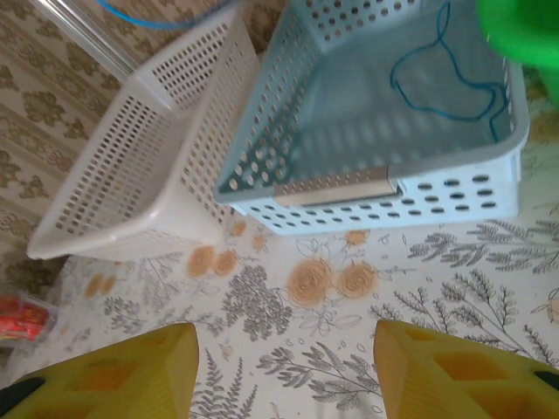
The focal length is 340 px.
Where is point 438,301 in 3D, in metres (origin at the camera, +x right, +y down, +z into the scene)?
(0.100, 0.059, 0.215)

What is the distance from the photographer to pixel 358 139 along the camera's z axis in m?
0.328

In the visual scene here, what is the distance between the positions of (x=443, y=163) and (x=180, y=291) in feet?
0.973

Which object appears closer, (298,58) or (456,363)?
(456,363)

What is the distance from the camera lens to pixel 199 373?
0.294 m

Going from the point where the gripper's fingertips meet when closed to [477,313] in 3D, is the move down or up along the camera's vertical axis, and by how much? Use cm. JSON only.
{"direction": "down", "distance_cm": 2.6}

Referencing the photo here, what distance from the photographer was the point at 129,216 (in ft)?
1.638

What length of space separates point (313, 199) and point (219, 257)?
6.90 inches

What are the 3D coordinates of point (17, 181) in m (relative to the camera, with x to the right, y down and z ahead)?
(-0.471, -0.050, 0.599)

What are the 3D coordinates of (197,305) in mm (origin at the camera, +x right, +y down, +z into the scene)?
(-84, 96, 340)

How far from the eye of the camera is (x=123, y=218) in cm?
49.4

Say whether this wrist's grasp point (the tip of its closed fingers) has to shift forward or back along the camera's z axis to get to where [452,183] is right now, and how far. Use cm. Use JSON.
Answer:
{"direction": "forward", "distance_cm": 9.9}

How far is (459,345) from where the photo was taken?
0.244 feet

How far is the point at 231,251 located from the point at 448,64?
0.903 ft

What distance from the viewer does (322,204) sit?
245mm

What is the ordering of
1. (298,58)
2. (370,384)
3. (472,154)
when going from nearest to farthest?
1. (472,154)
2. (370,384)
3. (298,58)

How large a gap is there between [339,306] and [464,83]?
216 mm

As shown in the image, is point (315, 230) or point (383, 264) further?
point (315, 230)

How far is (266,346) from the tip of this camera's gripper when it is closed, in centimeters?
19.1

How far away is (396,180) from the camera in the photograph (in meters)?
0.187

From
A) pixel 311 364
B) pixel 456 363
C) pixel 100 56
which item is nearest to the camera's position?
pixel 456 363

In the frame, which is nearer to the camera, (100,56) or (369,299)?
(369,299)

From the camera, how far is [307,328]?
258mm

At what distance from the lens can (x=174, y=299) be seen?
36.5 cm

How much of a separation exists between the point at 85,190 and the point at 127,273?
0.128m

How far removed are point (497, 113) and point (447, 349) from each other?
24.4 cm

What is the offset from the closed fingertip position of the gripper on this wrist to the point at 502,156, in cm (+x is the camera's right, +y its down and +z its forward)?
(9.9, -5.9, 6.0)
